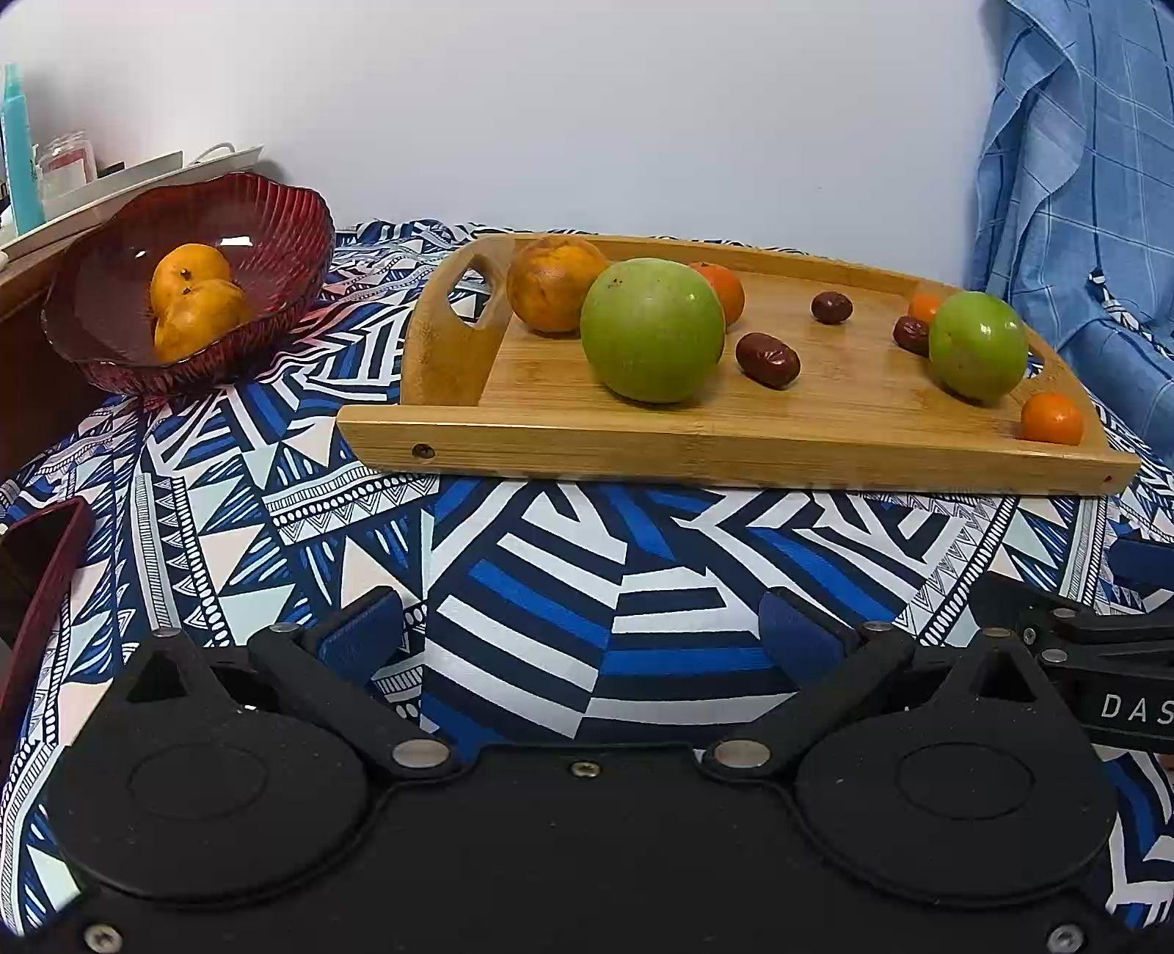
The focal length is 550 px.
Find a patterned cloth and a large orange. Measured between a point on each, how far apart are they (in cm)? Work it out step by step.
Patterned cloth: pixel (564, 610), depth ~ 15.5 cm
Large orange: pixel (552, 273), depth ~ 24.6 cm
Difference in the image plane ~ 13.2 cm
Depth difference = 24.6 - 15.5 = 9.1 cm
Straight-line distance = sqrt(difference in the image plane**2 + depth difference**2) = sqrt(13.2**2 + 9.1**2) = 16.0 cm
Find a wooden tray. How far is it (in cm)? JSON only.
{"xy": [544, 419], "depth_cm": 17.8}
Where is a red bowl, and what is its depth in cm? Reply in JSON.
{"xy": [275, 233], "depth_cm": 33.4}
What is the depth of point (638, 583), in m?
0.163
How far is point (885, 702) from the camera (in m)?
0.078
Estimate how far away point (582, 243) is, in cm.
25.4
